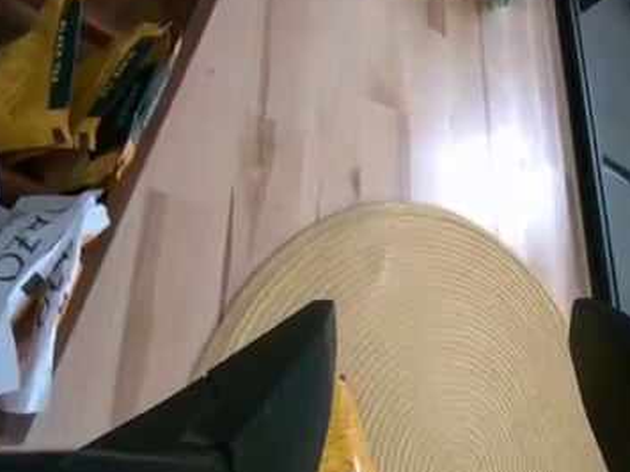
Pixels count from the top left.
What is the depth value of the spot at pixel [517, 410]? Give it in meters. 0.406 m.
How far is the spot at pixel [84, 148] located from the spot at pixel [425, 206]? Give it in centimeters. 25.1 cm.
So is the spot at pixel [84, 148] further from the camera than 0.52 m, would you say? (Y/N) N.
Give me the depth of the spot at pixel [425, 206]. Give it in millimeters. 410 mm.
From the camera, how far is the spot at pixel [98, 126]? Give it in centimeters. 21.9 cm.
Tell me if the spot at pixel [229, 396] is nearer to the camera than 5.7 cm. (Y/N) N.
